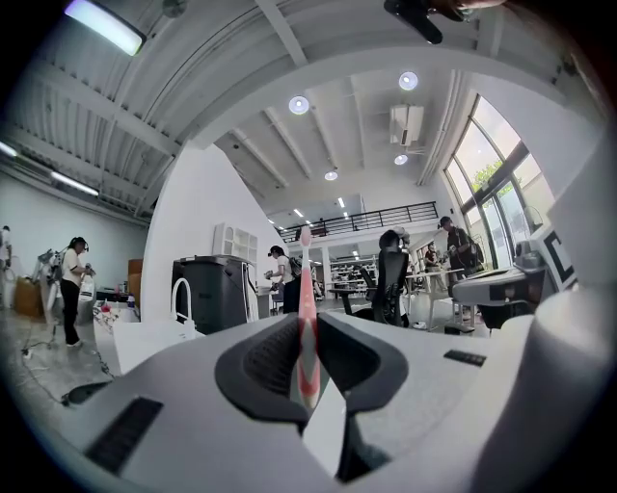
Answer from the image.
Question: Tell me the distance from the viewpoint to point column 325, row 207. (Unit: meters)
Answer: 7.43 meters

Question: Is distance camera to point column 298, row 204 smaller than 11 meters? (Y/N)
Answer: Y

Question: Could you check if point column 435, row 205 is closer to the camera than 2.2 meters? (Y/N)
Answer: N

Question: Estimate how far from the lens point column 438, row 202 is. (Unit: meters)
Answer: 4.95 meters

